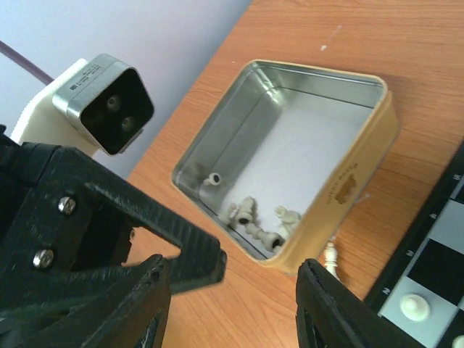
how far from the white pawn near <330, 253> are the gripper tips right now
Reply in plain English.
Around 178 mm, I'd say.
